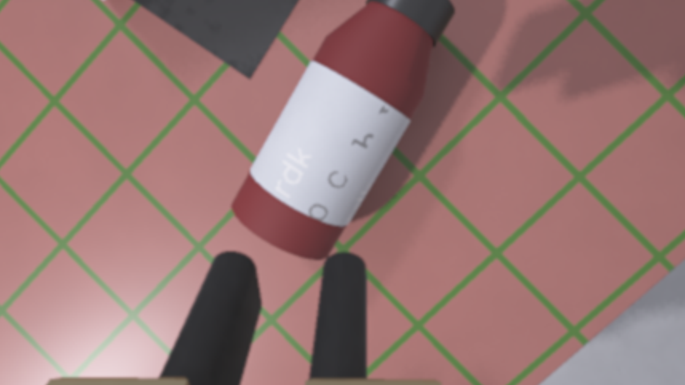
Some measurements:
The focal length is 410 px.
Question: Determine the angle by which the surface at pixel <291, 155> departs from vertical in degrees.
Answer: 71

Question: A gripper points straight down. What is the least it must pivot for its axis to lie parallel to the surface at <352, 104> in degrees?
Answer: 83

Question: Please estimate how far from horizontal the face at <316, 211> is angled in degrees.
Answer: 29

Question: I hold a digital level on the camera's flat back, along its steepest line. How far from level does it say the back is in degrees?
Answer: 11

